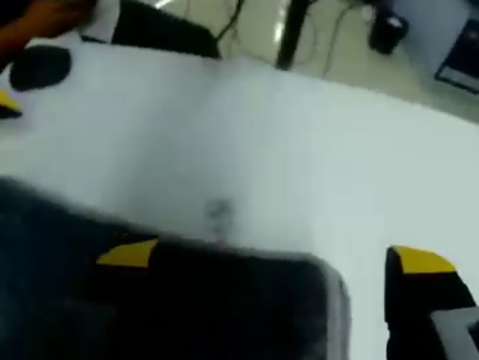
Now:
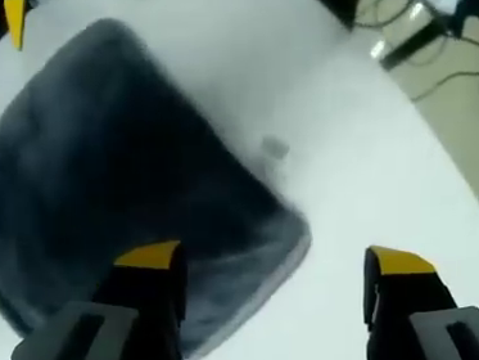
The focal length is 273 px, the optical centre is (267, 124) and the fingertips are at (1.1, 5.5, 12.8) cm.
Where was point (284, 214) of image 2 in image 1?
[278, 267]
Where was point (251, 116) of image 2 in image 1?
[179, 194]
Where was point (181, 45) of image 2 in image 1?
[72, 166]
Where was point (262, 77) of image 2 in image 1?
[167, 149]
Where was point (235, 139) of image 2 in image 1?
[175, 227]
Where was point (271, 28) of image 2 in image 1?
[149, 100]
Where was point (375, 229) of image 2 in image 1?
[384, 211]
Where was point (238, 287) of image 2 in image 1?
out of view
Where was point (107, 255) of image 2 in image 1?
out of view
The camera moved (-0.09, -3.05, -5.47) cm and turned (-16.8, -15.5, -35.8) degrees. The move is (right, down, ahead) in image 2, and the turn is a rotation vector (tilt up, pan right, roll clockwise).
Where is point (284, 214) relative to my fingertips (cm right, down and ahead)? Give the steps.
Same point in image 1: (278, 267)
Lens distortion: too large to triangulate
Depth by eye: about 26.2 cm
Right of the camera: about 1.7 cm
Down from the camera: about 9.0 cm
From the fingertips = (right, down, depth) - fingertips = (1.7, 9.0, 26.2) - (1.1, 5.5, 12.8) = (0.6, 3.5, 13.4) cm
Between the fingers? no
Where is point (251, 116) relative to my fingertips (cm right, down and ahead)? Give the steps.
Same point in image 1: (179, 194)
Lens distortion: small
Corrected for the turn = (179, 194) rotated by (16.8, 15.5, 35.8) degrees = (253, 77)
Shift in y = 77 - 116 = -39 px
Pixels from centre = 77 - 124 = -47 px
Depth = (focal length * move down - pixels from centre * move ahead) / shift = (273 * (-3.05) - (-47) * (-5.47)) / (-39) = (-832.65 - 257.09) / (-39) = -1089.74 / (-39) = 27.9 cm
Right of the camera = (x - centre x) * depth / focal length = (251 - 267) * 27.9 / 273 = -1.6 cm
Down from the camera = (y - centre y) * depth / focal length = (116 - 124) * 27.9 / 273 = -0.8 cm
From the fingertips = (right, down, depth) - fingertips = (-1.6, -0.8, 27.9) - (1.1, 5.5, 12.8) = (-2.7, -6.3, 15.1) cm
Between the fingers? no
